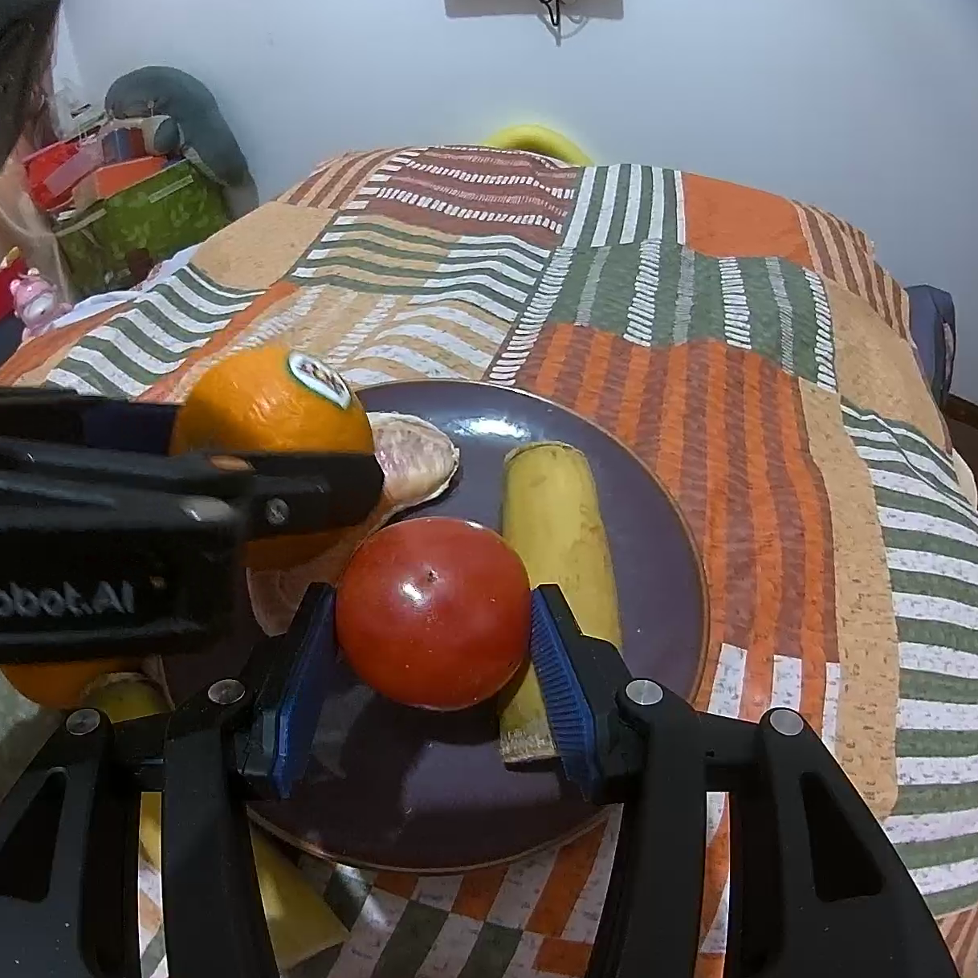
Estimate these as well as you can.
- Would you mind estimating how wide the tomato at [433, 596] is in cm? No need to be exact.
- approximately 4 cm
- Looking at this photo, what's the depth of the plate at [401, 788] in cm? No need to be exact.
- approximately 13 cm
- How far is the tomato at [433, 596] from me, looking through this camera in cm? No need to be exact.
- approximately 10 cm
